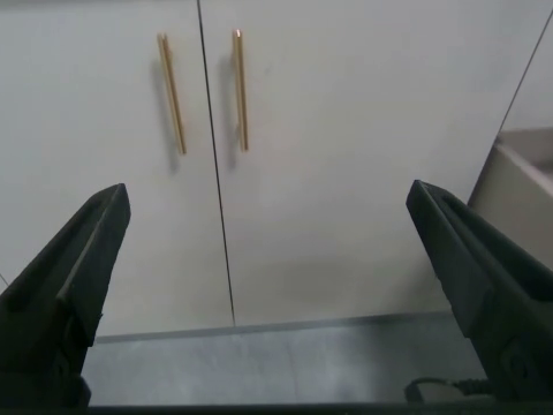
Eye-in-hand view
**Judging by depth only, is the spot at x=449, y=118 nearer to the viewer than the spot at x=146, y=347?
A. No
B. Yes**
B

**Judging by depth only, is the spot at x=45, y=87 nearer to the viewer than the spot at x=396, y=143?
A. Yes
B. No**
A

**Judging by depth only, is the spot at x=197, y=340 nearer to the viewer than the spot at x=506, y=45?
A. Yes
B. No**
B

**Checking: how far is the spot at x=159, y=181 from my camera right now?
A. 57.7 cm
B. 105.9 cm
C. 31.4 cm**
A

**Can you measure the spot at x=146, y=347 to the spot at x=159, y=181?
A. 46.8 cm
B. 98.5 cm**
A

